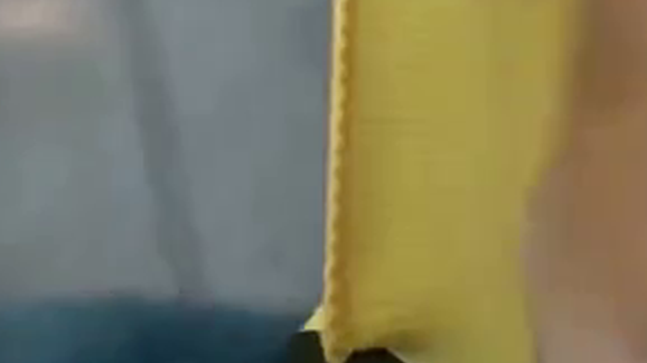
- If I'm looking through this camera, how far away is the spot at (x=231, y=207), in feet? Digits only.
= 7.0
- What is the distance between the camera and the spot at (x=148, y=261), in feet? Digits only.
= 8.2
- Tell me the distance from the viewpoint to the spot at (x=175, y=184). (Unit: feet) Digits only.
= 7.8
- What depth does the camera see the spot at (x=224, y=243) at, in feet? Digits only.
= 7.1
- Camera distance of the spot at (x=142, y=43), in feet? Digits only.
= 8.3
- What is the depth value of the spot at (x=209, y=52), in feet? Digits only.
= 7.3
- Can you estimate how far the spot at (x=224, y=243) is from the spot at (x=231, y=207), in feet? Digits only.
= 0.4
